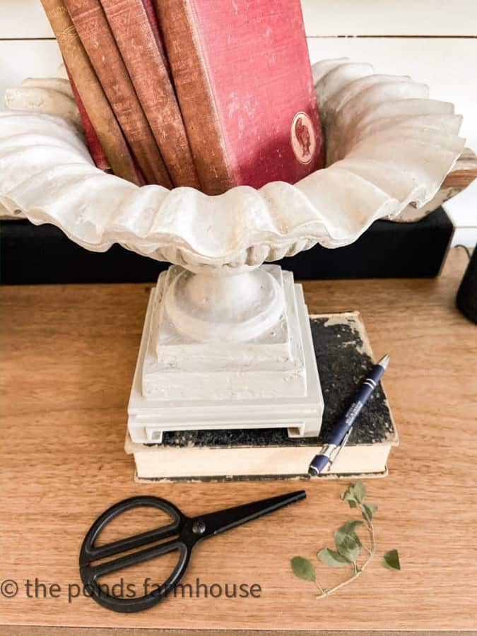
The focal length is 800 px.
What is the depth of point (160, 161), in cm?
56.0
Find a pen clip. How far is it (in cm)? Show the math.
Location: (338, 451)
Endpoints: (324, 472), (352, 427)
Apparent span = √((352 - 324)² + (472 - 427)²) = 53 px
Real span ≈ 4.2 cm
Depth = focal length × real span / apparent span = 800 × 4.2 / 53 = 63.4 cm
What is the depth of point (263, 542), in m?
0.604
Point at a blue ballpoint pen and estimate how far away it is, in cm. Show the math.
Location: (348, 420)
Endpoints: (314, 474), (387, 354)
Apparent span = √((387 - 314)² + (474 - 354)²) = 140 px
Real span ≈ 11.1 cm
Depth = focal length × real span / apparent span = 800 × 11.1 / 140 = 63.4 cm
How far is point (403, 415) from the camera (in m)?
0.690
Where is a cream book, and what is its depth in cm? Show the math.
Location: (275, 444)
Endpoints: (140, 480), (381, 386)
Apparent span = √((381 - 140)² + (480 - 386)²) = 259 px
Real span ≈ 20.8 cm
Depth = focal length × real span / apparent span = 800 × 20.8 / 259 = 64.2 cm
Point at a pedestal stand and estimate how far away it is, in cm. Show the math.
Location: (225, 355)
Endpoints: (135, 374), (310, 337)
Apparent span = √((310 - 135)² + (374 - 337)²) = 179 px
Real span ≈ 13.7 cm
Depth = focal length × real span / apparent span = 800 × 13.7 / 179 = 61.2 cm
